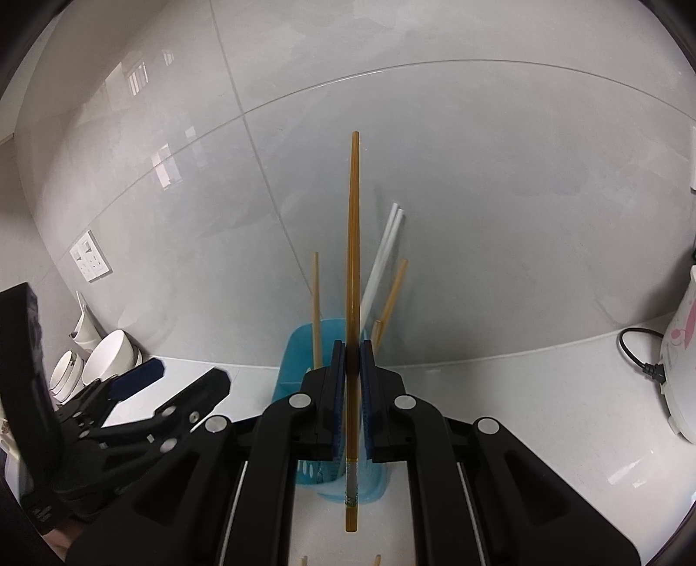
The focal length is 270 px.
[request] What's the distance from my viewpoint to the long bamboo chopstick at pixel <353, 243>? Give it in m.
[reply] 0.137 metres
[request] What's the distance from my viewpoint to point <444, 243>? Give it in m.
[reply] 0.228 metres
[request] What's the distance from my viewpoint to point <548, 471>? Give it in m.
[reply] 0.043 metres
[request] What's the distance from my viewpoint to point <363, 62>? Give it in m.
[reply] 0.144 metres
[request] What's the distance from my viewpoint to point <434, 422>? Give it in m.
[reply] 0.068 metres
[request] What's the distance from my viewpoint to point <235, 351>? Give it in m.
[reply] 0.393 metres
